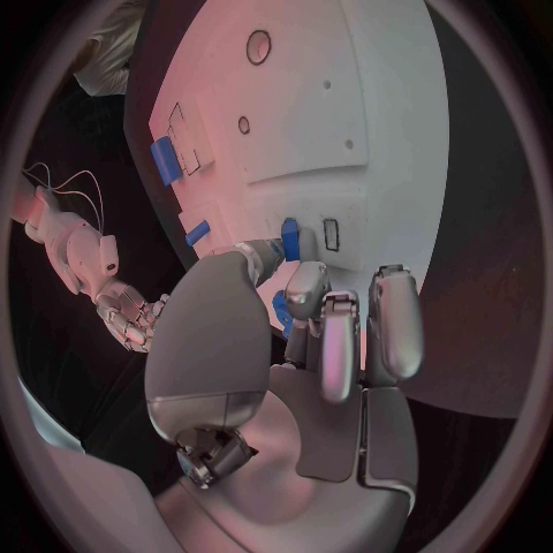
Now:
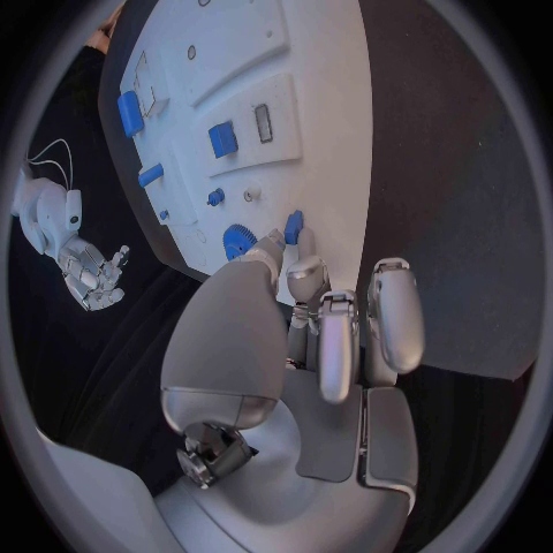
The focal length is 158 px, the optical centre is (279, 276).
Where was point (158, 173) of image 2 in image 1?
[204, 230]
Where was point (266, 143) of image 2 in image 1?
[332, 251]
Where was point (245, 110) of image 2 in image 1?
[313, 215]
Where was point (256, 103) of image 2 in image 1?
[325, 214]
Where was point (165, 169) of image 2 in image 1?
[211, 226]
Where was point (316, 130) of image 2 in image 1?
[380, 251]
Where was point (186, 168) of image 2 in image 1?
[235, 232]
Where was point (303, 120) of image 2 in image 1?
[370, 239]
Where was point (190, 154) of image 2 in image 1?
[241, 223]
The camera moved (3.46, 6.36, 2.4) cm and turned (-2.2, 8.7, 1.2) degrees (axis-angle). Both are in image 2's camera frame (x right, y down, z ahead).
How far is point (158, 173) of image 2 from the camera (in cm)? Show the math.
In image 1: (204, 230)
Lens distortion: too large to triangulate
Estimated depth ≈ 17.4 cm
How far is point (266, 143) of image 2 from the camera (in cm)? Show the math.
In image 1: (332, 251)
Lens distortion: too large to triangulate
Estimated depth ≈ 11.1 cm
